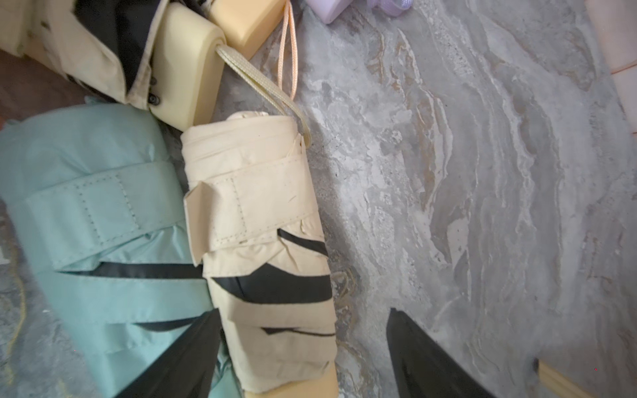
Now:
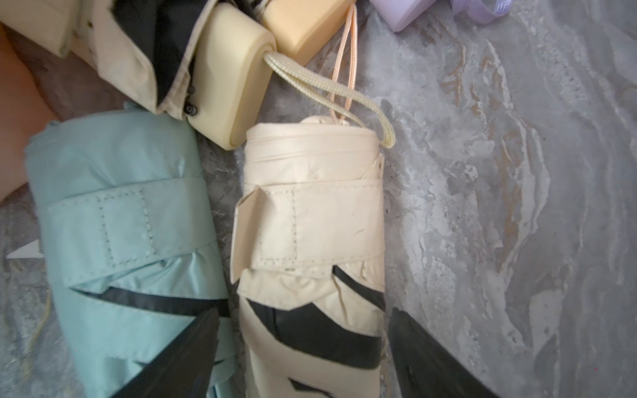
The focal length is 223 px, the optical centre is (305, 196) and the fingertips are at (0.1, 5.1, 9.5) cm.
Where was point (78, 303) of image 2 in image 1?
[69, 282]
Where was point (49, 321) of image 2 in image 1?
[28, 323]
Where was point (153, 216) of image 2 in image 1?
[132, 196]
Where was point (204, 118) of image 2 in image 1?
[167, 107]
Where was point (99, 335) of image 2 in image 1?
[95, 307]
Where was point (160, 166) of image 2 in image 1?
[131, 153]
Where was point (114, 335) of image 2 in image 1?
[111, 304]
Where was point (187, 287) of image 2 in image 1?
[173, 254]
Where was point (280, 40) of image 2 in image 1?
[228, 34]
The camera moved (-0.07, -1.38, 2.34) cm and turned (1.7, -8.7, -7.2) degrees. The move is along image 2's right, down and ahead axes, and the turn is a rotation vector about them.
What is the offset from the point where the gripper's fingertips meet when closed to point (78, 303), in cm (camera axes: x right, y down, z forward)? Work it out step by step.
In image 1: (69, 282)
Lens distortion: small
With the camera's turn undone = (69, 282) rotated by (-1.7, 8.7, 7.2) degrees = (122, 253)
Disparity in y = 253 − 303 = -50 px
Pixels from centre = 253 − 196 = 57 px
Depth = (focal length × move down − pixels from centre × move ahead) / disparity = (223 × (-1.38) − 57 × 2.34) / (-50) = (-307.74 − 133.38) / (-50) = -441.12 / (-50) = 8.8 cm
Right of the camera ≈ -9.0 cm
Down from the camera ≈ 4.0 cm
From the fingertips = (right, down, depth) − fingertips = (-9.0, 4.0, 8.8) − (0.1, 5.1, 9.5) = (-9.1, -1.1, -0.7) cm
If I closed now, would that point be between the fingertips? no
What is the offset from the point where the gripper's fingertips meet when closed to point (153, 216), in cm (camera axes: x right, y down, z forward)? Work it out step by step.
In image 1: (132, 196)
Lens distortion: small
With the camera's turn undone = (132, 196) rotated by (-1.7, 8.7, 7.2) degrees = (182, 185)
Disparity in y = 185 − 216 = -31 px
Pixels from centre = 185 − 196 = -11 px
Depth = (focal length × move down − pixels from centre × move ahead) / disparity = (223 × (-1.38) − (-11) × 2.34) / (-31) = (-307.74 − (-25.74)) / (-31) = -282 / (-31) = 9.1 cm
Right of the camera = (x − centre x) × depth / focal length = (153 − 305) × 9.1 / 223 = -6.2 cm
Down from the camera = (y − centre y) × depth / focal length = (216 − 196) × 9.1 / 223 = 0.8 cm
From the fingertips = (right, down, depth) − fingertips = (-6.2, 0.8, 9.1) − (0.1, 5.1, 9.5) = (-6.3, -4.3, -0.4) cm
If I closed now, would that point be between the fingertips? no
